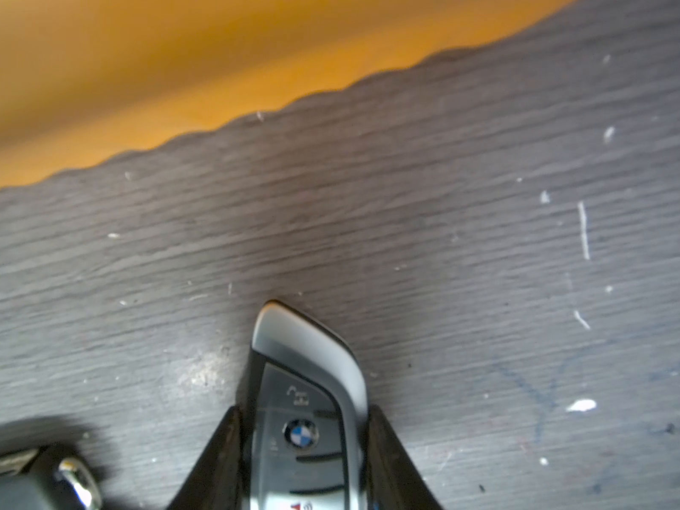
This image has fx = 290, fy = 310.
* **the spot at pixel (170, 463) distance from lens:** 9.6 cm
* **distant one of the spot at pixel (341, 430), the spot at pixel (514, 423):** the spot at pixel (514, 423)
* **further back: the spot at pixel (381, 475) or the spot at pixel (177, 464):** the spot at pixel (177, 464)
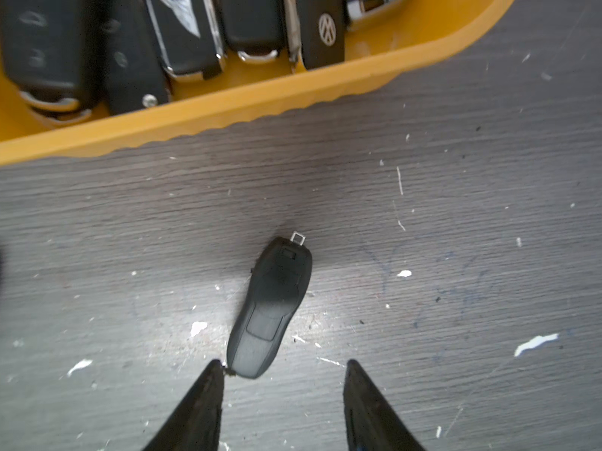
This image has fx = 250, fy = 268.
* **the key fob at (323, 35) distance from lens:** 11.9 cm
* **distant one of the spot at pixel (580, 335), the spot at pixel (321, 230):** the spot at pixel (580, 335)
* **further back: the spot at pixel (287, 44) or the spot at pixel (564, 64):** the spot at pixel (564, 64)
